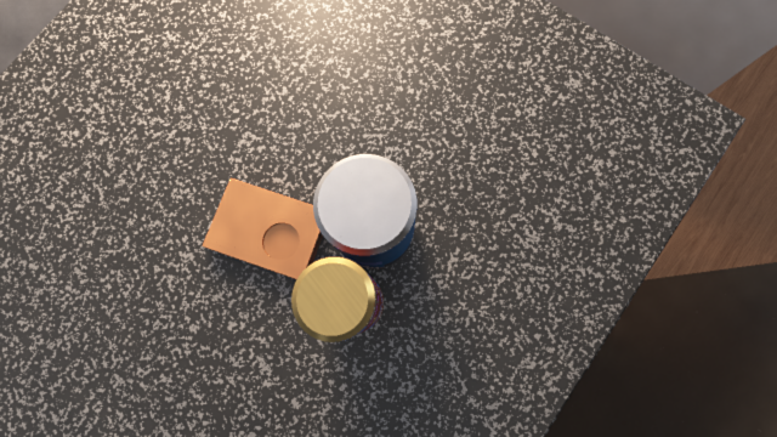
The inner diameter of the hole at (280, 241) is 3.4 cm.
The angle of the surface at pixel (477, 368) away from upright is 90 deg.
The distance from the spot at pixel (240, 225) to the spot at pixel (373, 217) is 15.7 cm.
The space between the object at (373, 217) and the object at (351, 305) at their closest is 0.6 cm.
